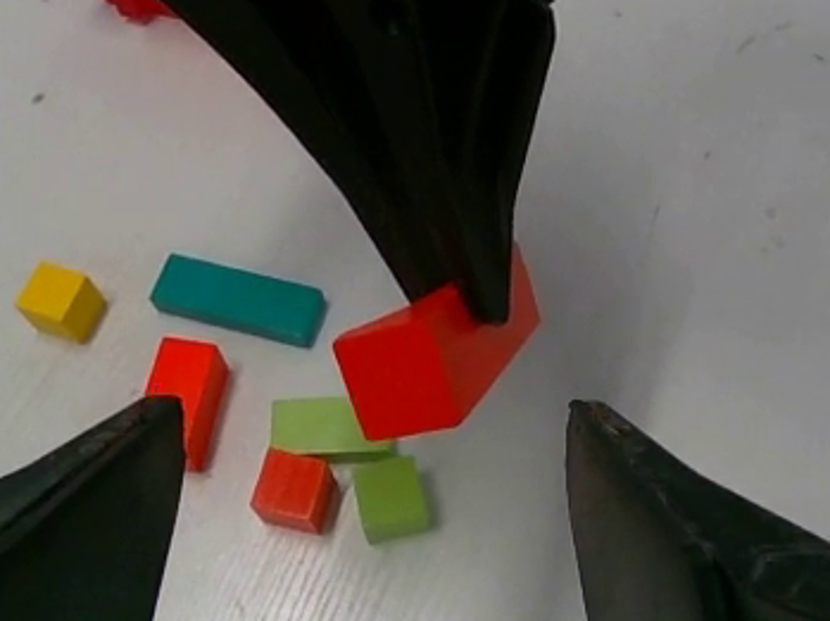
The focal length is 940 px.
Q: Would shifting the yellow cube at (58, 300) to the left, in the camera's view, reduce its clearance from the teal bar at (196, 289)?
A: no
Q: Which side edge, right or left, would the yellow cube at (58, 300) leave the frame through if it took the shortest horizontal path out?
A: left
